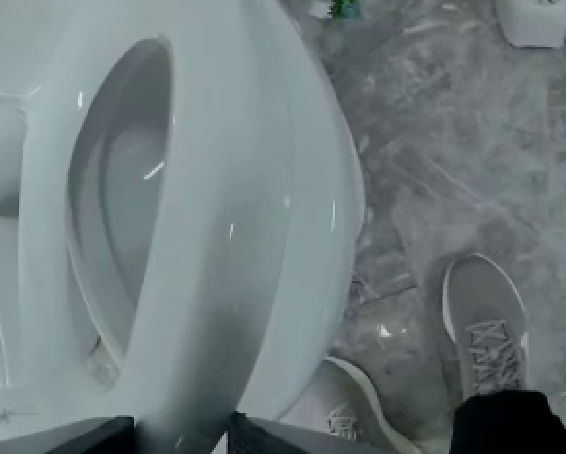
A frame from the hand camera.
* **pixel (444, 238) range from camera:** 0.47 meters
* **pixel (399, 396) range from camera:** 0.49 meters
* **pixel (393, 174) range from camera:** 0.52 meters
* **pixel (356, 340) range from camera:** 0.53 meters
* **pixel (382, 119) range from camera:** 0.53 meters
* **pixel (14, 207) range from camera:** 0.92 meters
